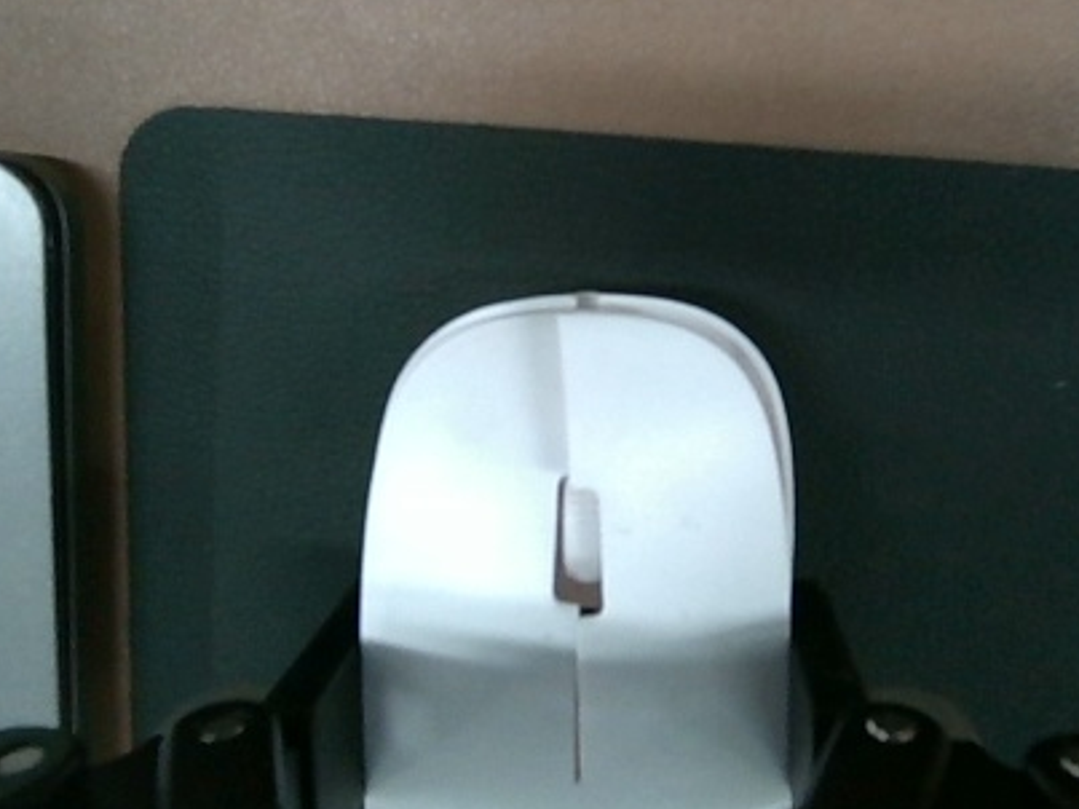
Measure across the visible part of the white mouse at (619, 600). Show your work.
Physical size ≈ 5.4 cm
Endpoints: (360, 600), (788, 600)
Size in the image = 788 - 360 = 428 px
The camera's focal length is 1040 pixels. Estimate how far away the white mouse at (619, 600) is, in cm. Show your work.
Distance from the camera = focal length × physical size / size in the image = 1040 × 5.4 / 428 = 13.1 cm
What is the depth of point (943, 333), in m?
0.158
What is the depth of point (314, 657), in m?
0.134
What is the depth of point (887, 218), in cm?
15.5
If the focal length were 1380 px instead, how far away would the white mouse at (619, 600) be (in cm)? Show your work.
Distance from the camera = focal length × physical size / size in the image = 1380 × 5.4 / 428 = 17.4 cm
